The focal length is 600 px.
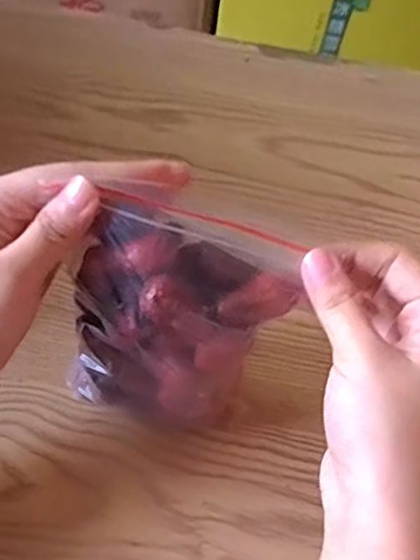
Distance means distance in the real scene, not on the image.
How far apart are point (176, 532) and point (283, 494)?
0.241ft

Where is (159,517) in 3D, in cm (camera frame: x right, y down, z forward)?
(-3.1, 14.7, 34.6)

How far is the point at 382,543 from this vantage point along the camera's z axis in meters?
0.227

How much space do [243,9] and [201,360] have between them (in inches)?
38.40

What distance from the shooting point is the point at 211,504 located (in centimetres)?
35.6

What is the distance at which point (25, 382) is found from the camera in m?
0.392

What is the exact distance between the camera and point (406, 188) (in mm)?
562

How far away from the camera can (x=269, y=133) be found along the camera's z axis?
58.9 centimetres

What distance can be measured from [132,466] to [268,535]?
0.312 ft

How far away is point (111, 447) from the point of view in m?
0.368

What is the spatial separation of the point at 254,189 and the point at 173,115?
109 mm

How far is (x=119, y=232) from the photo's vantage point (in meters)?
0.278

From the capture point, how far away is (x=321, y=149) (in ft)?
1.910

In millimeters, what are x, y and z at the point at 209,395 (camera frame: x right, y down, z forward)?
(-1, 66, 330)

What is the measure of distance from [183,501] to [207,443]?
0.141 feet

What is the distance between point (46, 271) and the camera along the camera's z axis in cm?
27.5

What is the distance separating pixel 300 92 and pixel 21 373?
0.385 meters

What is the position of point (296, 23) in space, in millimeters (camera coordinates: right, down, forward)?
(140, -413, 1162)
